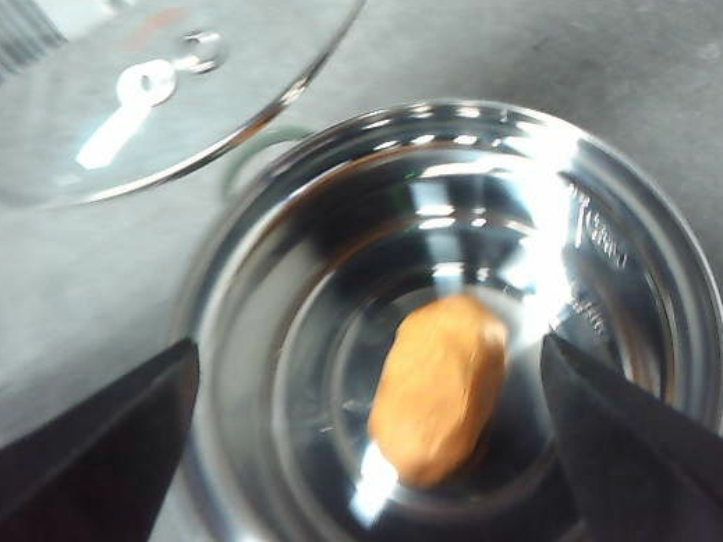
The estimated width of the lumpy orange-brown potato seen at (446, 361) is 0.056 m.
